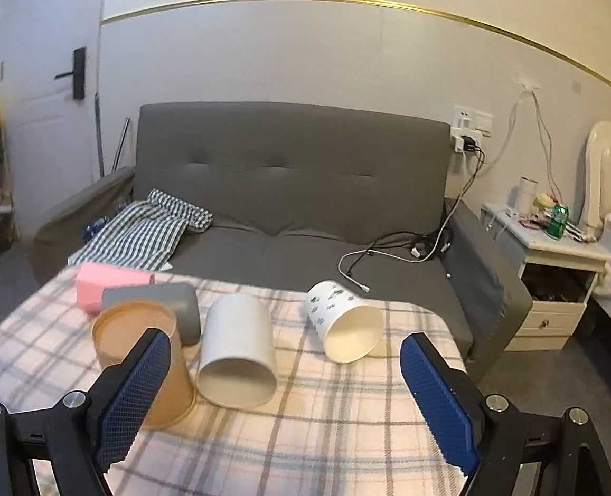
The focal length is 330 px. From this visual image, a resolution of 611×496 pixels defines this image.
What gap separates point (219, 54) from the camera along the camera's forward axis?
3.417ft

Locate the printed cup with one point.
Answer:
(341, 321)

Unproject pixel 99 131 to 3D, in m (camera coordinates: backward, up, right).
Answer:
(-1.075, 0.480, -0.835)

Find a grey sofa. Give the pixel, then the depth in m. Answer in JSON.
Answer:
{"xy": [287, 186], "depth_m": 1.086}

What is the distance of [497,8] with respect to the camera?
2.740 ft

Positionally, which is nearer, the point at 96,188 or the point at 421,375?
the point at 421,375

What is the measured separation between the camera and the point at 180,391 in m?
0.24

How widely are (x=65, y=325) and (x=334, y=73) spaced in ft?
3.61

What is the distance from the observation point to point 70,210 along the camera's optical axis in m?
0.85

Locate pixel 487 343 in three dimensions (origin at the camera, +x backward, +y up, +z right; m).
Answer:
(-0.675, -0.230, 0.441)

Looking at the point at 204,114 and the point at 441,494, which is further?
the point at 204,114

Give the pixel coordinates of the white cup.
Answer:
[239, 358]

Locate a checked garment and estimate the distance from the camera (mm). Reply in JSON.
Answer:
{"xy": [139, 234], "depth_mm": 906}

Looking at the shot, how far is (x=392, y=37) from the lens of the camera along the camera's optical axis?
0.96 meters

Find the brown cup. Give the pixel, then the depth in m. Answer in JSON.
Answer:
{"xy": [177, 387], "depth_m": 0.235}

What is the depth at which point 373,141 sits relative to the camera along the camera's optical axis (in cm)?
102.5

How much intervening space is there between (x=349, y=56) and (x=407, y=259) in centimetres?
73.6

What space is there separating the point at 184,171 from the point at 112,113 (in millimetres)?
511

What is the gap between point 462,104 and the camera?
1.03 meters

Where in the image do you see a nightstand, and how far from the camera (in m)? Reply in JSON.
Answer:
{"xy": [550, 281], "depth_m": 1.037}

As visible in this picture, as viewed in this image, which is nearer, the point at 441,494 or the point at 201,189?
the point at 441,494

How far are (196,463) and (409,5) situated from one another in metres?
1.34

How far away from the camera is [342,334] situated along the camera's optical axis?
13.91 inches
